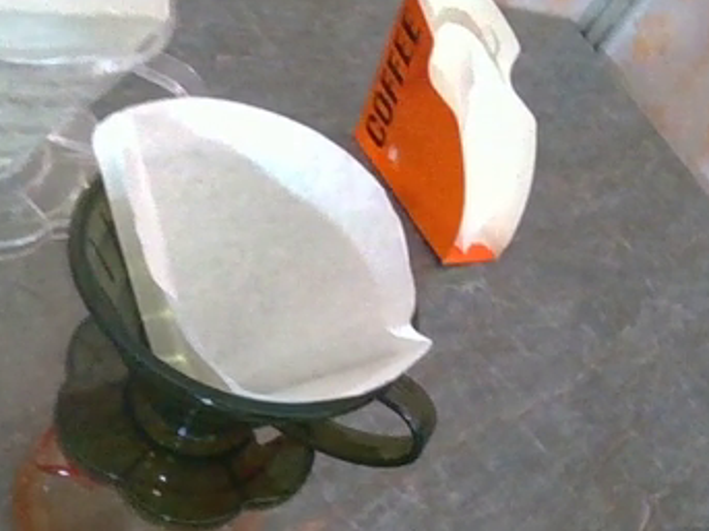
[INFO] depth at the white coffee filter at (x=265, y=251): 256 mm
[INFO] depth at the orange filter box at (x=461, y=106): 507 mm
[INFO] depth at the surface at (x=662, y=110): 917 mm
[INFO] depth at the surface at (x=528, y=215): 638 mm
[INFO] depth at the surface at (x=271, y=89): 605 mm
